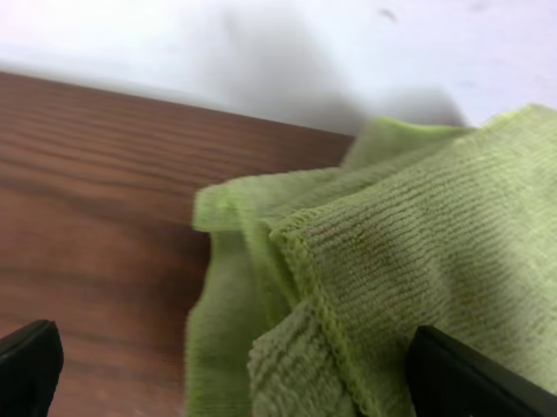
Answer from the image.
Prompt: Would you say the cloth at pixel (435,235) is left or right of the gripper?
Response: right

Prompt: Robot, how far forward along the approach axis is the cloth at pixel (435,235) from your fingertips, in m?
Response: approximately 0.032 meters

